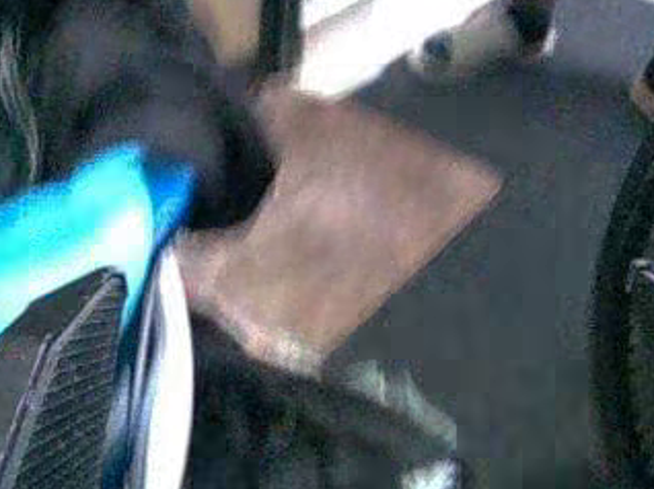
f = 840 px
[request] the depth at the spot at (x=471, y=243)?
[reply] Close to 1.017 m.
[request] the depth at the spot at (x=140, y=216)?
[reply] Close to 0.198 m.
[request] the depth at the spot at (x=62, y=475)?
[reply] Close to 0.088 m.
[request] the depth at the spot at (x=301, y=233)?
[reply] Close to 0.998 m.
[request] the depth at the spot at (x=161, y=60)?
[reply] Close to 0.232 m.
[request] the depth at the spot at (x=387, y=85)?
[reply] Close to 1.270 m.
